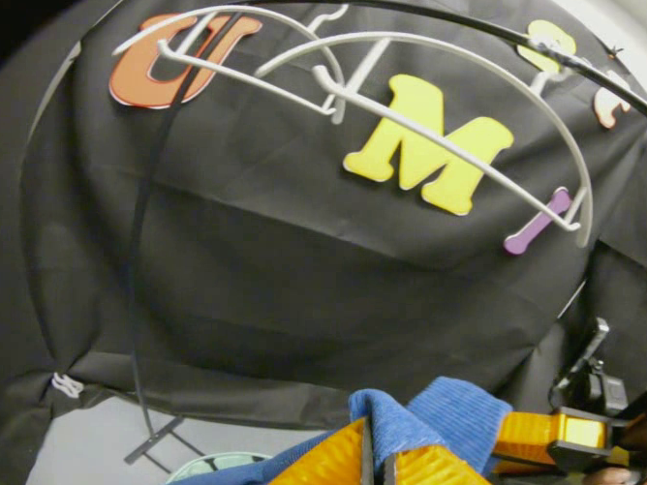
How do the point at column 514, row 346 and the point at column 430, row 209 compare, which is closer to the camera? Looks like the point at column 430, row 209.
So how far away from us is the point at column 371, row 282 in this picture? Roughly 75.0 cm from the viewpoint.
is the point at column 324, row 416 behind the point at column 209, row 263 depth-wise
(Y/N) Y.
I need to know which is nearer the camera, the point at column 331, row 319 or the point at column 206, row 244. Closer: the point at column 206, row 244
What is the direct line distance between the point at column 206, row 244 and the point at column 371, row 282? I'd say 40.6 cm.
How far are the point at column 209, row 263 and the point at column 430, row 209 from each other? Approximately 52.5 cm.
